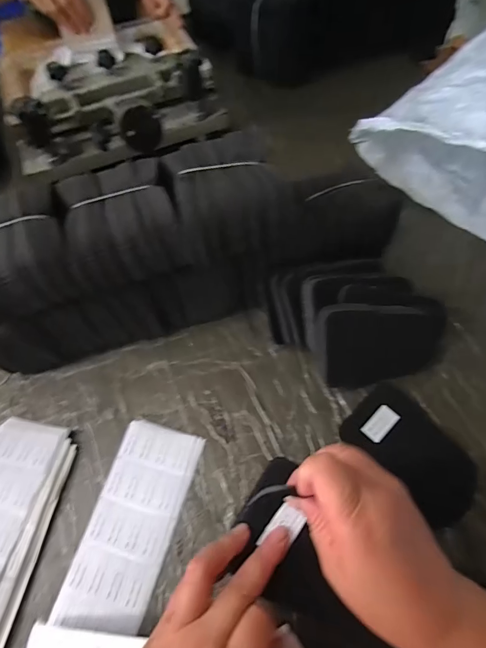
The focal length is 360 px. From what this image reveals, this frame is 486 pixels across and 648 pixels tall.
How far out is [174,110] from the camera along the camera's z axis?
65.5 cm

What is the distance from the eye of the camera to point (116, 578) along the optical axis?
356 millimetres

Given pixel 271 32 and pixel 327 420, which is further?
pixel 271 32

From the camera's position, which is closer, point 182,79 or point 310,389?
point 310,389

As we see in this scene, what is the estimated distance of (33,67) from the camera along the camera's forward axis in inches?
27.70

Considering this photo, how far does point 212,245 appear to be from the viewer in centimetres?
37.9

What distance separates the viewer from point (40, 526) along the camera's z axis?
37.9 centimetres

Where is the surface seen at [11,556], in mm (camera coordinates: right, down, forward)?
(-230, 231, 362)

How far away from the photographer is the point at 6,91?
2.233 ft

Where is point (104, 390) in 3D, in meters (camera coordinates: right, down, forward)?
(-0.176, 0.084, 0.461)

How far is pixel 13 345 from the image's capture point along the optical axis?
427 mm

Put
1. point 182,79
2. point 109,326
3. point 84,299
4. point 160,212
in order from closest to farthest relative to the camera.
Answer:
point 160,212, point 84,299, point 109,326, point 182,79

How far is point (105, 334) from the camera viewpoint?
1.535ft

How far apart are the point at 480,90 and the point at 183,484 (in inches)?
24.45

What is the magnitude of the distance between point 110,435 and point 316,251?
35.0 centimetres

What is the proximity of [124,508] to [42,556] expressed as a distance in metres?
0.088

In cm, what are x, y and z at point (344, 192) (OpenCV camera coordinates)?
(13.1, -17.0, 46.9)

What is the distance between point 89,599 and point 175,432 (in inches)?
6.78

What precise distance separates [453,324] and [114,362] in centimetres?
44.4

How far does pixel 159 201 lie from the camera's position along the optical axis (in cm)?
37.3

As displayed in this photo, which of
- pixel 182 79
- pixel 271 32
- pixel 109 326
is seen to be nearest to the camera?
pixel 109 326

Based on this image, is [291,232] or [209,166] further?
[291,232]

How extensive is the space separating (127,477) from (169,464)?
0.048 metres
